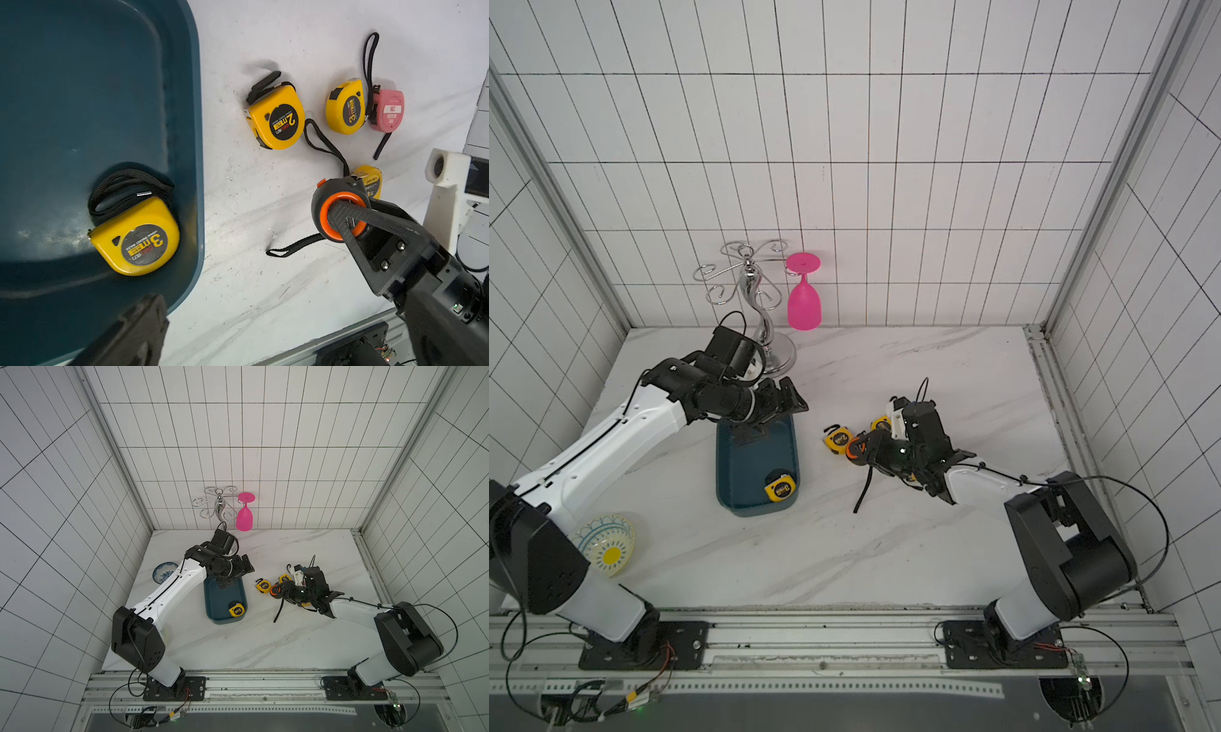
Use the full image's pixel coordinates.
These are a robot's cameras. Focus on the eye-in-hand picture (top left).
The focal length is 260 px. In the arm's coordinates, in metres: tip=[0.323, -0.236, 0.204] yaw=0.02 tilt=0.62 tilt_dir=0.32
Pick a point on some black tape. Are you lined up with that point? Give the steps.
Black tape: pixel (320, 206)
Going straight down, the gripper lands at: (165, 165)
Gap right in the image ≈ 0.117 m
Gap up in the image ≈ -0.037 m
Image right, in the arm's axes = (cos(yaw), sin(yaw)) = (cos(0.02), sin(0.02)) = (1.000, 0.020)
Image up, in the arm's axes = (-sin(yaw), cos(yaw)) = (-0.020, 1.000)
Move = gap right × image right + gap up × image up = 0.117 × (1.000, 0.020) + (-0.037) × (-0.020, 1.000) = (0.118, -0.035) m
Goal = tip + move = (0.323, -0.236) + (0.118, -0.035) = (0.441, -0.271) m
Distance to move = √(0.118² + (-0.035)²) = 0.123 m
Lined up (within 0.02 m)? 0.123 ≥ 0.02, so no
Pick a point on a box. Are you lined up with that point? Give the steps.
Box: pixel (17, 86)
Going straight down, the gripper lands at: (165, 165)
Gap right in the image ≈ -0.086 m
Gap up in the image ≈ 0.069 m
Image right, in the arm's axes = (cos(yaw), sin(yaw)) = (cos(0.02), sin(0.02)) = (1.000, 0.020)
Image up, in the arm's axes = (-sin(yaw), cos(yaw)) = (-0.020, 1.000)
Move = gap right × image right + gap up × image up = -0.086 × (1.000, 0.020) + 0.069 × (-0.020, 1.000) = (-0.087, 0.067) m
Goal = tip + move = (0.323, -0.236) + (-0.087, 0.067) = (0.236, -0.169) m
Distance to move = √((-0.087)² + 0.067²) = 0.110 m
Lined up (within 0.02 m)? 0.110 ≥ 0.02, so no
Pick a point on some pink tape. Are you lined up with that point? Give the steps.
Pink tape: pixel (388, 112)
Going straight down, the gripper lands at: (165, 165)
Gap right in the image ≈ 0.299 m
Gap up in the image ≈ 0.026 m
Image right, in the arm's axes = (cos(yaw), sin(yaw)) = (cos(0.02), sin(0.02)) = (1.000, 0.020)
Image up, in the arm's axes = (-sin(yaw), cos(yaw)) = (-0.020, 1.000)
Move = gap right × image right + gap up × image up = 0.299 × (1.000, 0.020) + 0.026 × (-0.020, 1.000) = (0.298, 0.032) m
Goal = tip + move = (0.323, -0.236) + (0.298, 0.032) = (0.621, -0.204) m
Distance to move = √(0.298² + 0.032²) = 0.300 m
Lined up (within 0.02 m)? 0.300 ≥ 0.02, so no
